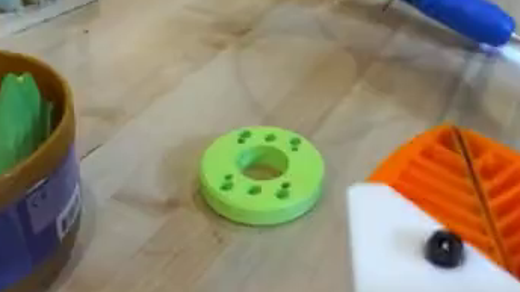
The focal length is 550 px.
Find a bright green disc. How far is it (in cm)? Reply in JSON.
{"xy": [262, 165], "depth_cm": 41.1}
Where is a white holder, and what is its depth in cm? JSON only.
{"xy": [0, 23], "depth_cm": 52.5}
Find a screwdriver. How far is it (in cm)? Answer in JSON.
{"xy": [443, 0], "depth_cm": 58.8}
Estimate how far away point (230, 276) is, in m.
0.334
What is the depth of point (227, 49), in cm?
55.1
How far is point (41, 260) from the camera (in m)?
0.290
